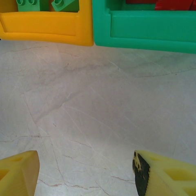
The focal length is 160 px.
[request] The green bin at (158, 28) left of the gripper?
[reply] Nope.
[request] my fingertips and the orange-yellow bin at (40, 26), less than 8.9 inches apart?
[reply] Yep.
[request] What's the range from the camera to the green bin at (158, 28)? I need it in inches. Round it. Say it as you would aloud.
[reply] Five inches.
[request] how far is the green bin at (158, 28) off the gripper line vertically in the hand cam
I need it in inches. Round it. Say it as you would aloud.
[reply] Up three inches.
